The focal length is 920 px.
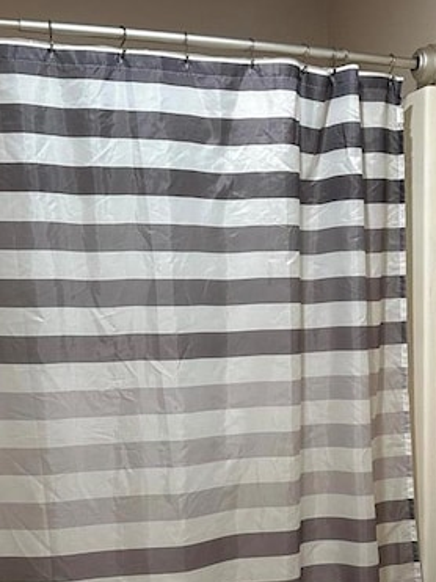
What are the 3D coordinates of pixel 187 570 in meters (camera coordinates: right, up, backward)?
(-0.08, -0.70, -2.26)

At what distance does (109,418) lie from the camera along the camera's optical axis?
2.23 m

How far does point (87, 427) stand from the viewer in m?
2.22

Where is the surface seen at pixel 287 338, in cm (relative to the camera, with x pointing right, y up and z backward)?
(18, -12, -232)

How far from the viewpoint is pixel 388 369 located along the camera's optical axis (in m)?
2.41

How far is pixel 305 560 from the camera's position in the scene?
2.35 metres

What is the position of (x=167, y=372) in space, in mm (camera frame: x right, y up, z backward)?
(-123, -200, -2262)

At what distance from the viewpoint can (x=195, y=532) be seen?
2.27 meters

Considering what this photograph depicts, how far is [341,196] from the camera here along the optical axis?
2.38m

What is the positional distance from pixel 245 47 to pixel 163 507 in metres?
1.15

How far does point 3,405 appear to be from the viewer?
219cm

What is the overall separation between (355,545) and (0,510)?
0.89 metres

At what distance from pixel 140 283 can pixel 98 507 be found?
548mm

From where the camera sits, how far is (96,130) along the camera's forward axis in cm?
225

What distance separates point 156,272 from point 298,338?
15.5 inches

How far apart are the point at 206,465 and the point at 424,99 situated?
109 cm

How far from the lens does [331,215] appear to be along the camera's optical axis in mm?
2381

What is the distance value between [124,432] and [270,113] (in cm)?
85
